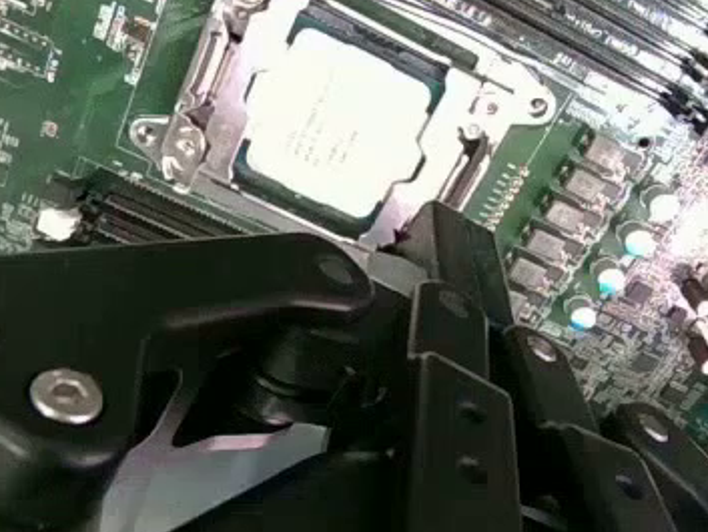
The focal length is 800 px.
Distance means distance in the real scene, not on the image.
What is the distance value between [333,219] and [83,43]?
0.273 ft

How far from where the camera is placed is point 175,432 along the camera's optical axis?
4.03 inches

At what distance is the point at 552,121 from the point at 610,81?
1.9 centimetres

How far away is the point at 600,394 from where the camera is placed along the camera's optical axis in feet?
0.864

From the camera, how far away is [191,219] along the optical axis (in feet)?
0.792

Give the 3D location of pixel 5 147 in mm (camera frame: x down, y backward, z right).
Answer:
(-34, -236, -101)

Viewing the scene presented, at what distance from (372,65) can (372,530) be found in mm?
152

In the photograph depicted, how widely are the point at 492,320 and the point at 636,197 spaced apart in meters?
0.118

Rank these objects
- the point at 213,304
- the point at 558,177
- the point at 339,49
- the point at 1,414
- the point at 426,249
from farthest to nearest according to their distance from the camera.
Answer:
the point at 558,177 > the point at 339,49 > the point at 426,249 > the point at 213,304 > the point at 1,414

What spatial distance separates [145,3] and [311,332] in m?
0.140

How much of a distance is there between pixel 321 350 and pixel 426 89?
119 mm

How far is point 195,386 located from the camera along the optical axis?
10.2 centimetres

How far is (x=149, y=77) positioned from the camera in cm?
22.3

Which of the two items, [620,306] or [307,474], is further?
[620,306]

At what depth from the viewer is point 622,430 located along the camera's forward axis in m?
0.117

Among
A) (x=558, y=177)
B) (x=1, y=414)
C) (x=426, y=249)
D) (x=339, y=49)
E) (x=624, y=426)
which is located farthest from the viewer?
(x=558, y=177)

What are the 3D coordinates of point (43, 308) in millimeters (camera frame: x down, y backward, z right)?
(4, -83, -32)

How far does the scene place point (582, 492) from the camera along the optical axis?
0.298ft

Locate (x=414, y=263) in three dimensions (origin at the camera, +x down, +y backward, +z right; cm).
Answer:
(0.0, -14.0, 1.1)

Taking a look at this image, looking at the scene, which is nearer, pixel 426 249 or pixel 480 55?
pixel 426 249

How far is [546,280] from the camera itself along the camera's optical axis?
243 millimetres

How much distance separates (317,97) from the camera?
214 millimetres

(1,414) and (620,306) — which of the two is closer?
(1,414)
